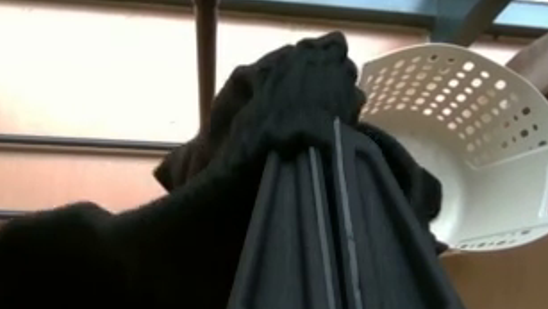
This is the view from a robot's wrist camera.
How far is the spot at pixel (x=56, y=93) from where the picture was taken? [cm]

122.9 cm

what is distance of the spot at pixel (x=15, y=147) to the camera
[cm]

118.2 cm

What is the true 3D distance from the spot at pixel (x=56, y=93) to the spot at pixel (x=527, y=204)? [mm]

965 mm

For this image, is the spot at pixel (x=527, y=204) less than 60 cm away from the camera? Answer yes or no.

no

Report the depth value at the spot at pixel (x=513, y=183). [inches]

42.9 in

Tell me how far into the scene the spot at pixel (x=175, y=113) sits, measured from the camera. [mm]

1243 mm

